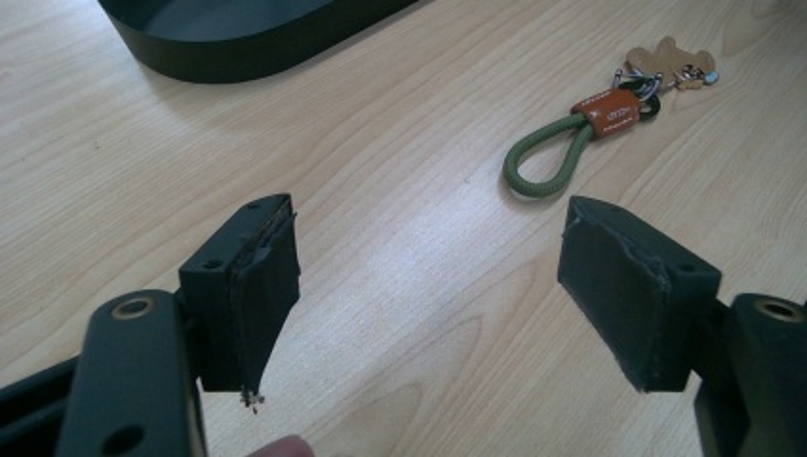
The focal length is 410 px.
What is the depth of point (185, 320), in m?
0.08
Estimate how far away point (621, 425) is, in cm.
16.1
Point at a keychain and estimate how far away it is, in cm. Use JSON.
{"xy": [669, 69], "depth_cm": 26.3}
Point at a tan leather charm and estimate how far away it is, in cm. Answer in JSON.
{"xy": [610, 109], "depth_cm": 22.7}
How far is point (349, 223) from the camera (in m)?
0.20
